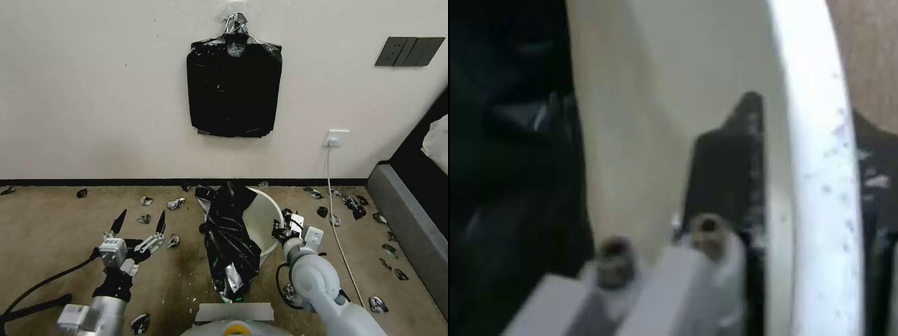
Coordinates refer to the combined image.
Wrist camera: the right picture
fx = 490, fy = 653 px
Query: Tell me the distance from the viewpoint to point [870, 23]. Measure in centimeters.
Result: 37.7 cm
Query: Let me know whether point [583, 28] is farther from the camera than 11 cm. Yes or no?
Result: Yes
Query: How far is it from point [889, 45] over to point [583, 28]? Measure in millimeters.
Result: 262 mm
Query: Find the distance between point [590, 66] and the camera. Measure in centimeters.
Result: 21.8 cm
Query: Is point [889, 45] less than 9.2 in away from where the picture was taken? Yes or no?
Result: No
